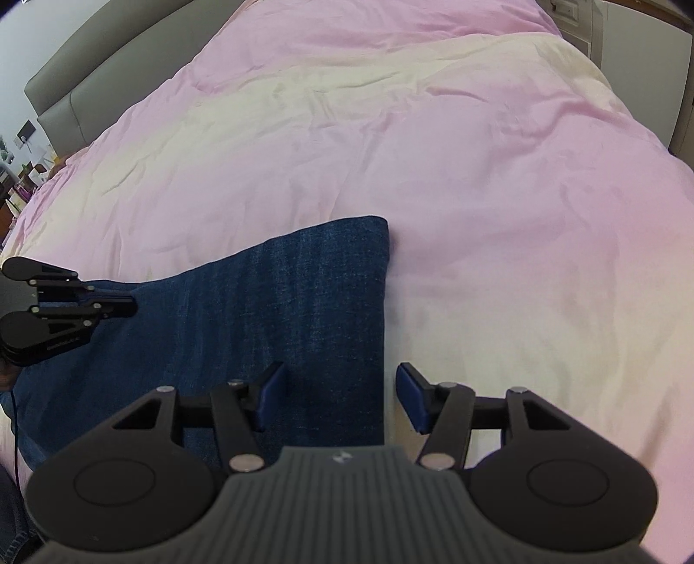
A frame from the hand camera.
Range to pixel column 163, row 347? (Unit: centimetres) Answer: 21.9
Depth estimate for pixel column 418, row 525, please. (Unit: centimetres) Answer: 4.0
i need the depth for pixel column 425, row 110
(Unit: centimetres) Answer: 29.6
